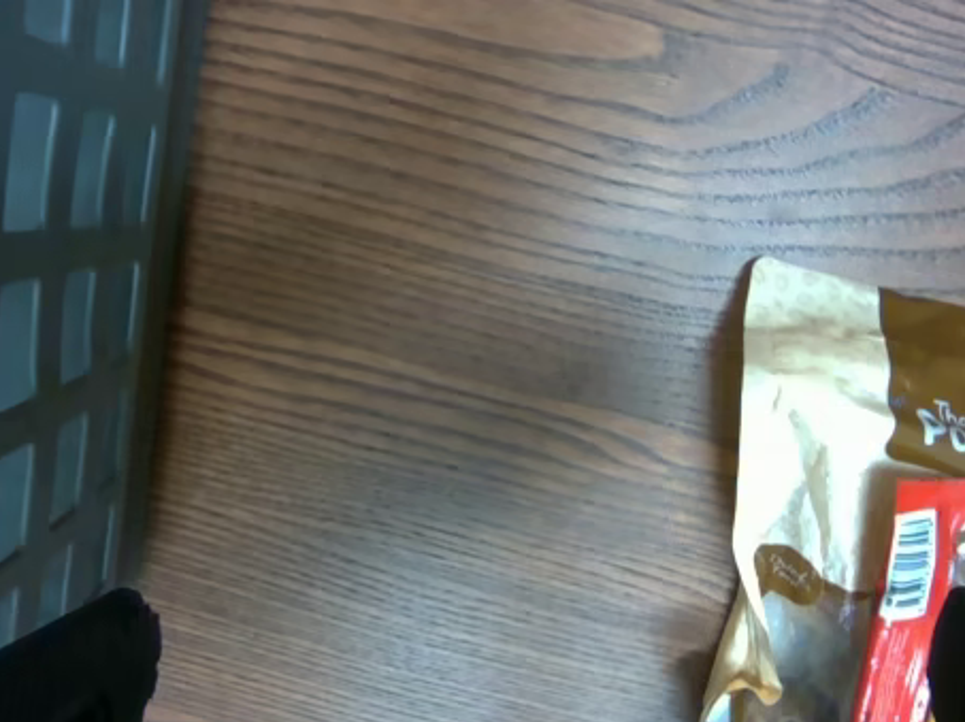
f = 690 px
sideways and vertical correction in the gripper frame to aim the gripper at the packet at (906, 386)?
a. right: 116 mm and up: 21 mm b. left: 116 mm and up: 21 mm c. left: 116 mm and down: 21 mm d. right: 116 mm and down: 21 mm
d.
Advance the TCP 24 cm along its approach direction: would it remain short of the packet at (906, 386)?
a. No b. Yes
a.
